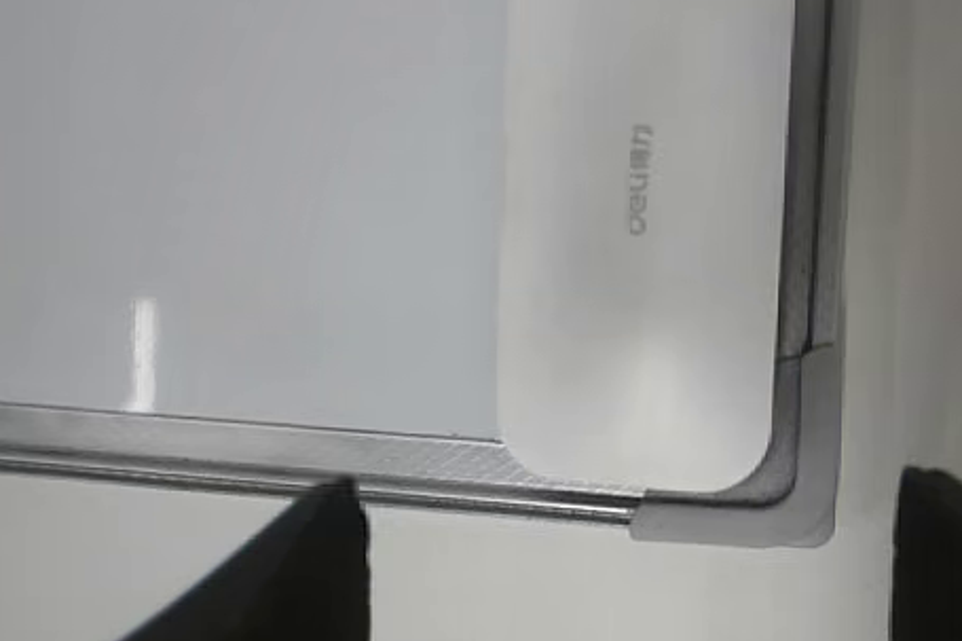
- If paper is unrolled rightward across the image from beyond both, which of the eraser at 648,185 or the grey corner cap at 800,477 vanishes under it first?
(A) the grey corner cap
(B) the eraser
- B
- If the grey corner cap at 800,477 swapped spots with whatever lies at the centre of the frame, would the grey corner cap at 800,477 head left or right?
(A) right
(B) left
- B
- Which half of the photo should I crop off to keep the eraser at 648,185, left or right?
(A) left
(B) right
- A
